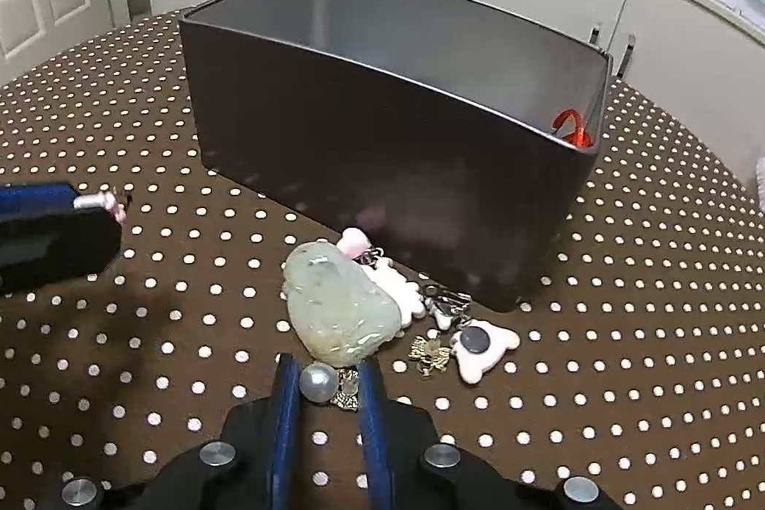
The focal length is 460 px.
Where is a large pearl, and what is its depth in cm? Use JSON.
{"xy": [320, 380], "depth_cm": 12.0}
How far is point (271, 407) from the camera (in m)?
0.093
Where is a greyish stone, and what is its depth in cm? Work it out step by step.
Pixel: (341, 313)
Edge pixels: (299, 337), (364, 272)
Apparent size = √((364 - 299)² + (337 - 272)²) = 92 px
Real size ≈ 2.8 cm
Depth = focal length · real size / apparent size = 460 · 2.8 / 92 = 14.0 cm
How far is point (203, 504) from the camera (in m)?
0.064
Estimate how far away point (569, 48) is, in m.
0.150
